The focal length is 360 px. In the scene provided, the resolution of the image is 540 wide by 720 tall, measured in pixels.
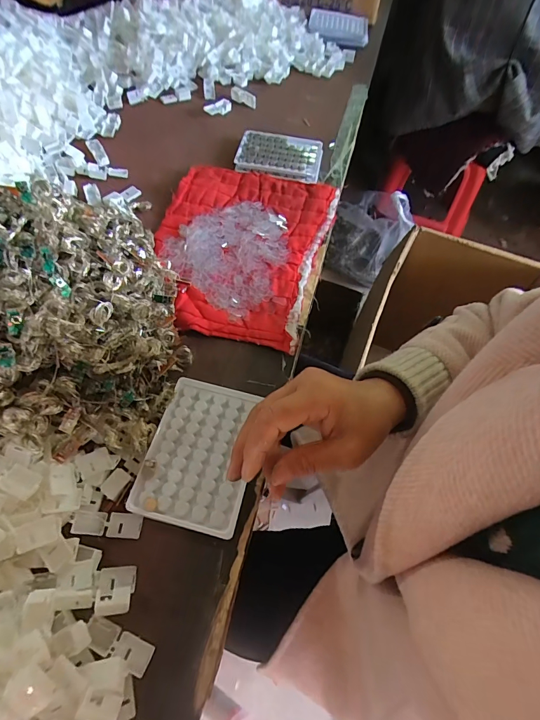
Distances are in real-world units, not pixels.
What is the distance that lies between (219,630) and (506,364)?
0.290 meters

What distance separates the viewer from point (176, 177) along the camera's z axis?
20.83 inches

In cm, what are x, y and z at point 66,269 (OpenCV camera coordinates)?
(-19.0, -8.4, 33.5)

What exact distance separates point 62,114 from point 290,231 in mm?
424

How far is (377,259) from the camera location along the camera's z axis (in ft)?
4.192

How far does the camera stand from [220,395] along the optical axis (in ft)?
1.197

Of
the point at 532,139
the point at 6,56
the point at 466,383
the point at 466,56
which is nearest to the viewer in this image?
the point at 466,383

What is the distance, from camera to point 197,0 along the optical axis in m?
0.748

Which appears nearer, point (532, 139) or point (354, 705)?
point (354, 705)

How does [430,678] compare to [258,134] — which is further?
[258,134]

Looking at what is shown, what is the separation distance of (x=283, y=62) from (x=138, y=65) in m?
0.301

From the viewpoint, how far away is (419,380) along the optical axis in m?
0.301

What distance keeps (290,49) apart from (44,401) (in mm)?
907

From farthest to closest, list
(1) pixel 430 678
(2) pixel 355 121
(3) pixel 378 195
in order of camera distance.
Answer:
1. (3) pixel 378 195
2. (2) pixel 355 121
3. (1) pixel 430 678

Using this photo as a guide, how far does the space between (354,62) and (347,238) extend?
2.234 ft

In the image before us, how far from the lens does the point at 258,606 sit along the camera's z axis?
0.481 meters

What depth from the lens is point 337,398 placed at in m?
0.246

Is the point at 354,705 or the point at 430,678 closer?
the point at 430,678

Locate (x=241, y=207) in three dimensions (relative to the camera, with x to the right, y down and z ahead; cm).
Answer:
(-4.2, -21.9, 51.8)

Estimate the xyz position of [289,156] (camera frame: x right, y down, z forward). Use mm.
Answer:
(31, -322, 569)

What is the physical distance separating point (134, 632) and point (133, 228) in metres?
0.433

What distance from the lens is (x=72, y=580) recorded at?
11.20 inches

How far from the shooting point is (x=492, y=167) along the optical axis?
1099mm
